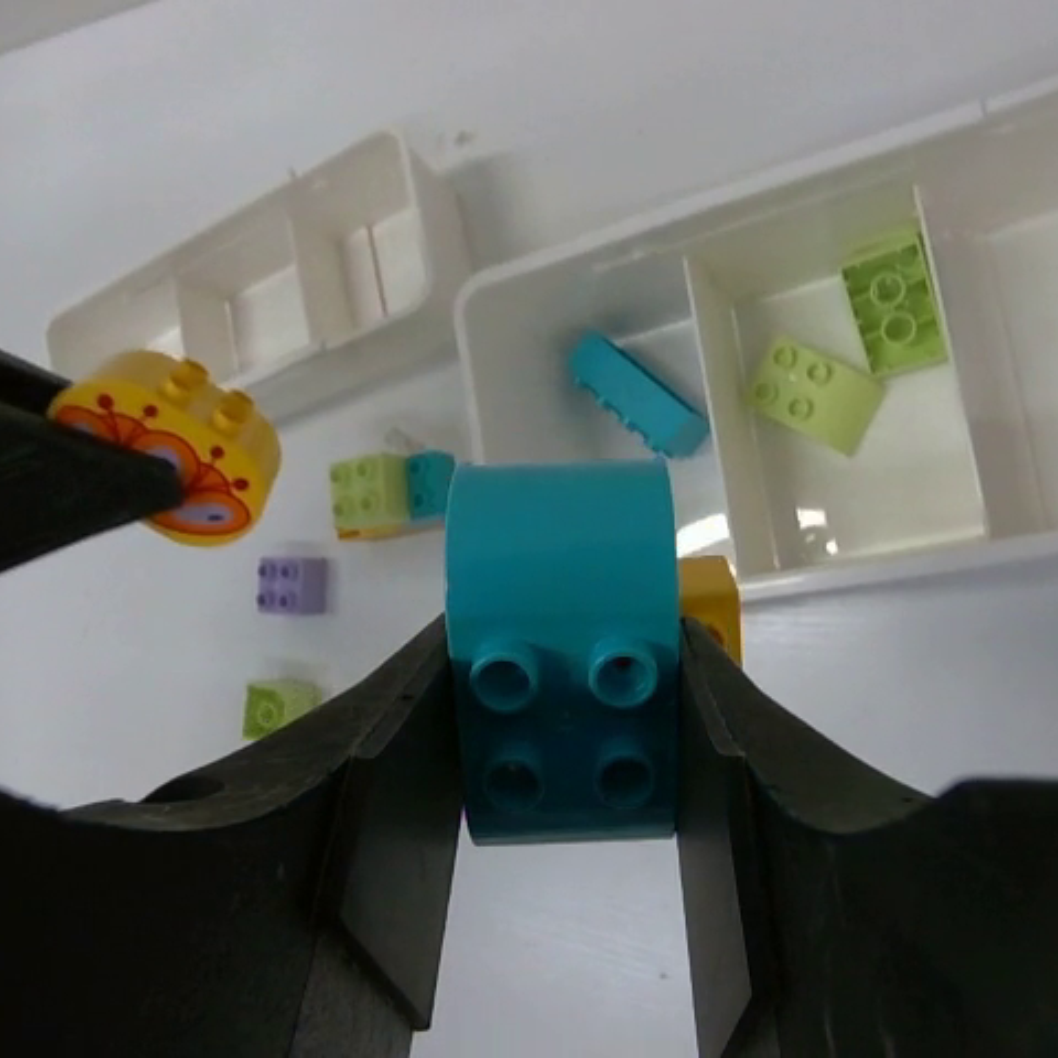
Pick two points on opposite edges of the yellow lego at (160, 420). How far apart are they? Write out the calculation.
Real span ≈ 6.1 cm
Opposite edges: (105, 361), (255, 521)
Span in the image = √((255 − 105)² + (521 − 361)²) = 219 px
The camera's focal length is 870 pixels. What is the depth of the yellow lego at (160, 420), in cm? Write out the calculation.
Distance from the camera = focal length × real span ÷ span in the image = 870 × 6.1 ÷ 219 = 24.2 cm
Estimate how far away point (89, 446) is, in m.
0.239
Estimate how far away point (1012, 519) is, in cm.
34.1
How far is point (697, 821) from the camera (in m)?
0.094
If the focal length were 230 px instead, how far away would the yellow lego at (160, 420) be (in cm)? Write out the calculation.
Distance from the camera = focal length × real span ÷ span in the image = 230 × 6.1 ÷ 219 = 6.4 cm
